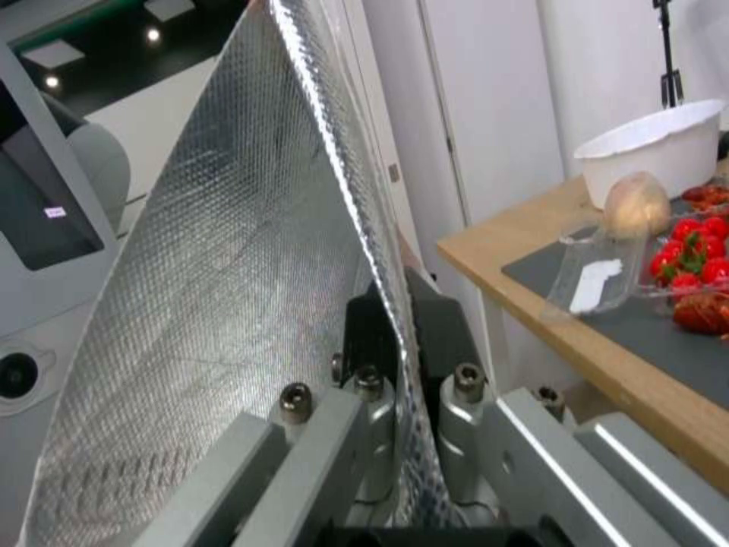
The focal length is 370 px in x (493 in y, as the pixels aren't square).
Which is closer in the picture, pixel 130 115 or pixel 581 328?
pixel 581 328

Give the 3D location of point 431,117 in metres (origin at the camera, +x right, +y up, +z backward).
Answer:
(0.235, 0.424, -1.300)

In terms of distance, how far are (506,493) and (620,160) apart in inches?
27.29

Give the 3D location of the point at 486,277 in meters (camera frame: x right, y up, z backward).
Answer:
(0.212, -0.001, -0.646)

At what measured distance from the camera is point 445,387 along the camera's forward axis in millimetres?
99

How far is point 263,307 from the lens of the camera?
18.4 centimetres

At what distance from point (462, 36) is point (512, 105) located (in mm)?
257

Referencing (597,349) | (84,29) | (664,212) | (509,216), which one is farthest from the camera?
(84,29)

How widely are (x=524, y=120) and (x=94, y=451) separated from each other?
143.7cm

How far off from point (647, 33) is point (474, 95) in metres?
0.489

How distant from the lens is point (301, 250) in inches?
7.24

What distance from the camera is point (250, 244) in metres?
0.177

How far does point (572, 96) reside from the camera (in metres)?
1.261

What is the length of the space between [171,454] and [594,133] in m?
1.412

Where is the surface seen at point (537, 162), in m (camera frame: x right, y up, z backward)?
(0.637, 0.318, -1.357)

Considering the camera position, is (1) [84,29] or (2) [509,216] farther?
(1) [84,29]

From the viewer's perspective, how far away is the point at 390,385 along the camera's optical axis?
0.104m

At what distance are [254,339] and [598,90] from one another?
4.337 feet

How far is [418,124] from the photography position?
1311 millimetres

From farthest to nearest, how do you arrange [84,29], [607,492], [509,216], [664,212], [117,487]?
1. [84,29]
2. [509,216]
3. [664,212]
4. [117,487]
5. [607,492]

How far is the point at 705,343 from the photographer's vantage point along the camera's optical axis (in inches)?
12.95

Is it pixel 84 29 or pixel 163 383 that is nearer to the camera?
pixel 163 383

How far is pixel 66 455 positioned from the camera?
147 millimetres
